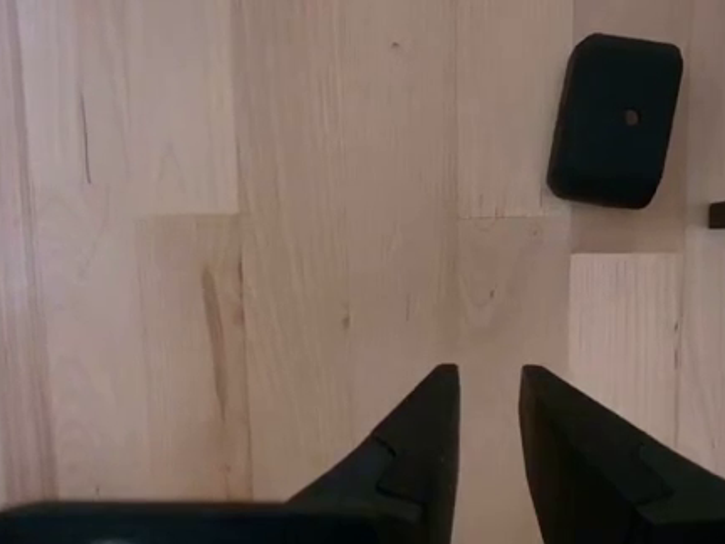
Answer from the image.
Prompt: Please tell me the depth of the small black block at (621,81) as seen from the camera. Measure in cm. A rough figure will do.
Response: It's about 20 cm away.

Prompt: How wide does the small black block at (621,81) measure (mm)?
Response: 42 mm wide.

